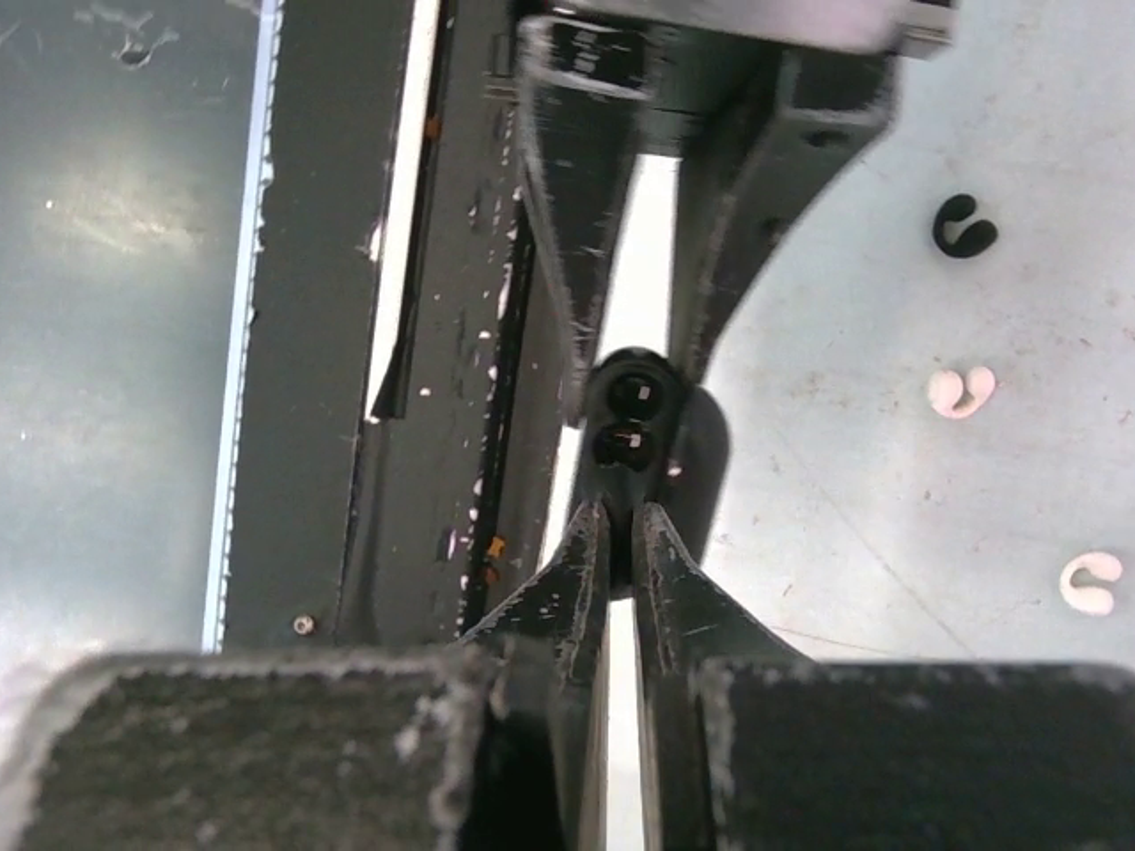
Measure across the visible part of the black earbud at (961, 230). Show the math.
Physical size ≈ 2.5 cm
Edges: (942, 205), (979, 253)
Apparent size = sqrt((979 - 942)^2 + (253 - 205)^2) = 61 px
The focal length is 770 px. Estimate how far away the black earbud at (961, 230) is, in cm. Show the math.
Depth = focal length * physical size / apparent size = 770 * 2.5 / 61 = 31.6 cm
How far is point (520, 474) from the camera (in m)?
0.366
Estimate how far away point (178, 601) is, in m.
0.376
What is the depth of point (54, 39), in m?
0.348
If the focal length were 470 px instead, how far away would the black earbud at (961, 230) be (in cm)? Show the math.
Depth = focal length * physical size / apparent size = 470 * 2.5 / 61 = 19.3 cm
